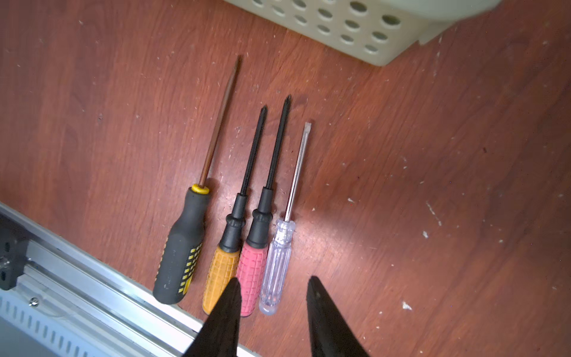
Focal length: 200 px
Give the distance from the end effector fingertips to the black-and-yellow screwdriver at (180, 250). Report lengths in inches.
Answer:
About 3.8 in.
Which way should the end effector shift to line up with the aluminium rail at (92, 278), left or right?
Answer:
Left.
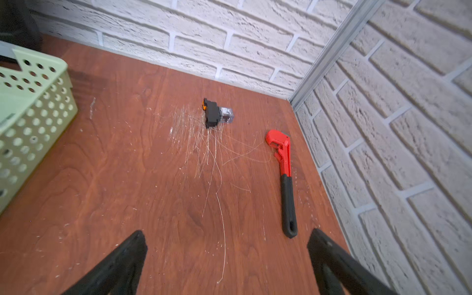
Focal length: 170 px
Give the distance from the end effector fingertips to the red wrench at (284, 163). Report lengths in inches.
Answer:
About 11.6 in.
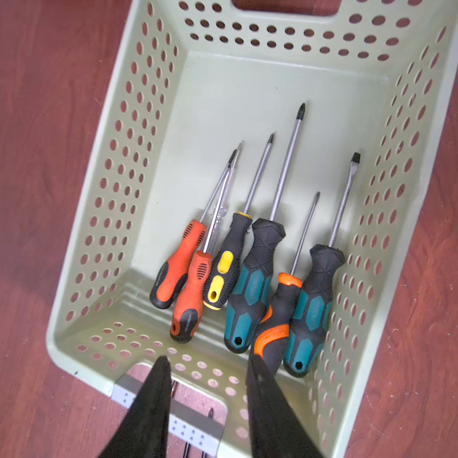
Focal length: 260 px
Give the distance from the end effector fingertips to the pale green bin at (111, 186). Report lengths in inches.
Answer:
About 6.6 in.
